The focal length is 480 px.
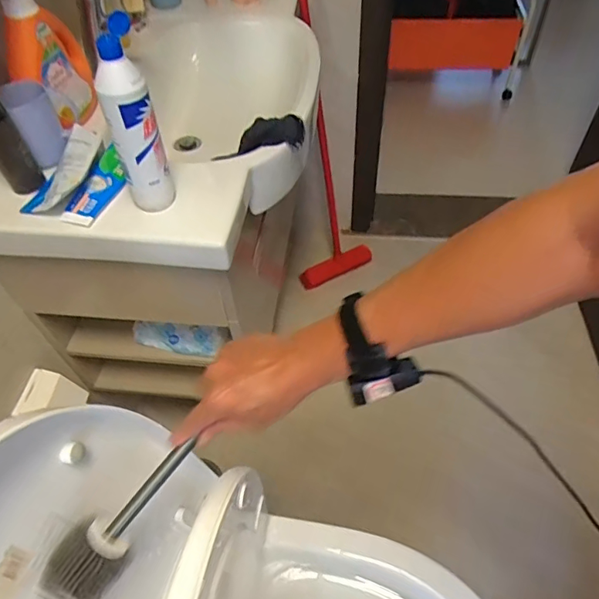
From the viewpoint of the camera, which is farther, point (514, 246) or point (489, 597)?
point (489, 597)

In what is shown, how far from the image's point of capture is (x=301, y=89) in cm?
113.7

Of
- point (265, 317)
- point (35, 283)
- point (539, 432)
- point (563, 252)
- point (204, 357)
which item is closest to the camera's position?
point (563, 252)

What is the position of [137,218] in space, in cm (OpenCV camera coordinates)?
(-23.1, -11.6, 69.0)

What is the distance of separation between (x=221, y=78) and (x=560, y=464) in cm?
126.5

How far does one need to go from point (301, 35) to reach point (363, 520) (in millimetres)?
1123

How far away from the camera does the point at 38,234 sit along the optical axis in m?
0.69

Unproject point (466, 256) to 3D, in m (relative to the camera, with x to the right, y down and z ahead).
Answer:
(0.127, -0.033, 0.368)

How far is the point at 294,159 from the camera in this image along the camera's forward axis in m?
0.82

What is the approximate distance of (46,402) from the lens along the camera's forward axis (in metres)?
0.89

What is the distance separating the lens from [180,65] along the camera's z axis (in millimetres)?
1093

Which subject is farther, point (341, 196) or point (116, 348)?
point (341, 196)

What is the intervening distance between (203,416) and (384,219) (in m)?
1.50

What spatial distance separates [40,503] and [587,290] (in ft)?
1.70

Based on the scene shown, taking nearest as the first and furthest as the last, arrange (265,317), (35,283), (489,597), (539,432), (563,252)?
(563,252) → (35,283) → (489,597) → (539,432) → (265,317)

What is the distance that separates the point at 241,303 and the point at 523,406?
87.3 centimetres

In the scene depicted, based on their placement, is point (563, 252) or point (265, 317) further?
point (265, 317)

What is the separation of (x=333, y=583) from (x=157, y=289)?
0.61 m

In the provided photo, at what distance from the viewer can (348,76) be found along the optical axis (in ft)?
4.44

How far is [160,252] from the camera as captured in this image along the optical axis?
69.0 centimetres

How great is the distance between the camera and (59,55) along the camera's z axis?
76.6 cm

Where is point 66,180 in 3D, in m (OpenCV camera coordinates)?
(-0.335, -0.171, 0.696)

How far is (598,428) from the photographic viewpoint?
1.25 meters
